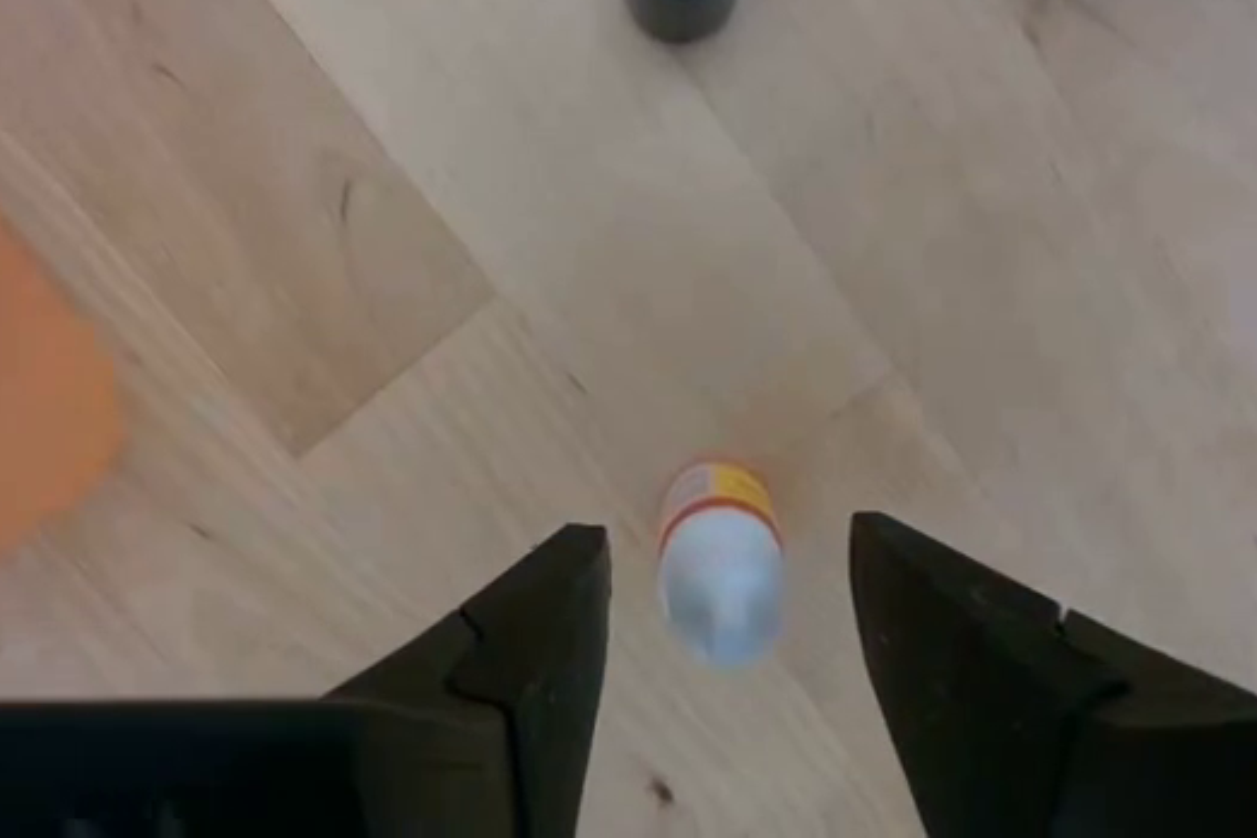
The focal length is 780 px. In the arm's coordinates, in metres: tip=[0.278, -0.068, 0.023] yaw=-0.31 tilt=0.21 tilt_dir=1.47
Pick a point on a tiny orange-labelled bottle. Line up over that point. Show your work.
Tiny orange-labelled bottle: at (721, 557)
Going straight down, the gripper lands at: (732, 541)
Gap right in the picture: about -0.001 m
Gap up in the picture: about 0.001 m
Picture right, in the arm's axes = (cos(yaw), sin(yaw)) = (cos(-0.31), sin(-0.31)) = (0.952, -0.305)
Picture up, in the arm's axes = (-sin(yaw), cos(yaw)) = (0.305, 0.952)
Move = gap right * picture right + gap up * picture up = -0.001 * (0.952, -0.305) + 0.001 * (0.305, 0.952) = (-0.001, 0.001) m
Goal = tip + move = (0.278, -0.068) + (-0.001, 0.001) = (0.277, -0.067) m
Distance to move = sqrt((-0.001)^2 + 0.001^2) = 0.001 m
Already lined up (within 0.02 m)? 0.001 < 0.02, so yes
